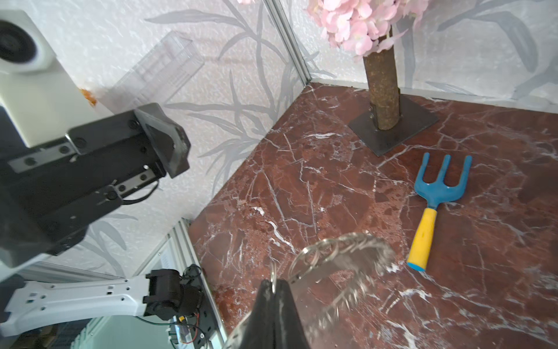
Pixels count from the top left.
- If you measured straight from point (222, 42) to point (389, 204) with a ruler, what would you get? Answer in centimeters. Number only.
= 62.7
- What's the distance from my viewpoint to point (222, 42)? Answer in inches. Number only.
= 24.0
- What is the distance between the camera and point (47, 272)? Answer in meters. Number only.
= 0.578
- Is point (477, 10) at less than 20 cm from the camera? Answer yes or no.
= No
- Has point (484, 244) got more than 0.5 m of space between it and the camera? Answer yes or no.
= No
